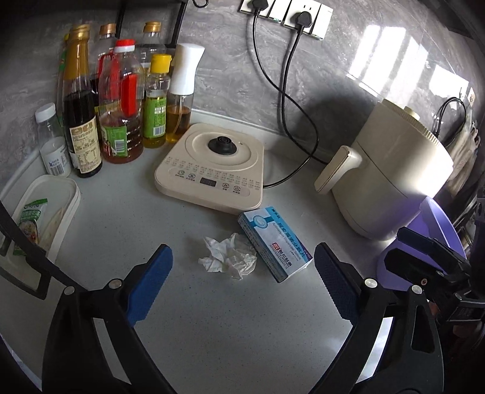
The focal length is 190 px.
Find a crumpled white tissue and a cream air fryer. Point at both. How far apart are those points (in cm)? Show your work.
Crumpled white tissue: pixel (228, 255), depth ≈ 21.8 cm
Cream air fryer: pixel (394, 170), depth ≈ 23.5 cm
Offset in the image plane ≈ 29.6 cm
Depth offset = 23.5 − 21.8 = 1.7 cm
Distance = √(offset in the image plane² + depth offset²) = √(29.6² + 1.7²) = 29.6 cm
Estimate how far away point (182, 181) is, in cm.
26.3
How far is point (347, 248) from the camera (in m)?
0.299
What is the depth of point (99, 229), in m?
0.195
